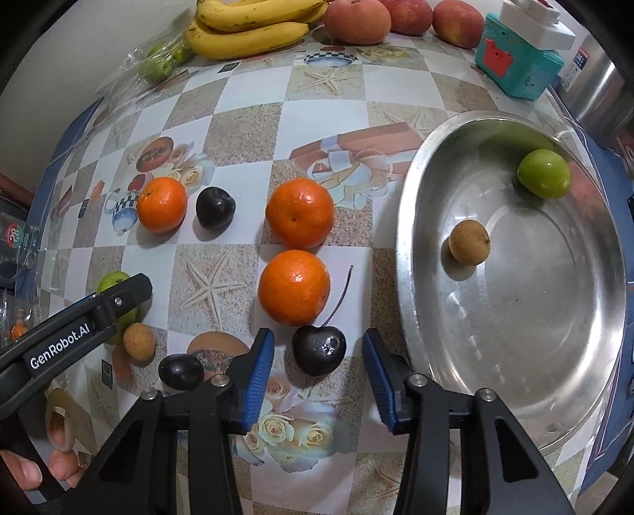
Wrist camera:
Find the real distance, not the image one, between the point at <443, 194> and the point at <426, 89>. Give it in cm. about 11.5 centimetres
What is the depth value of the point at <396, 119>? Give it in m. about 0.147 metres
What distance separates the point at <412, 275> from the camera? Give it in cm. about 9.8 centimetres
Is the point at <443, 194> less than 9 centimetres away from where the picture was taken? nope
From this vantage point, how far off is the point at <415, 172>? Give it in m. about 0.106 metres
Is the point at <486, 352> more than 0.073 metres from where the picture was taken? yep
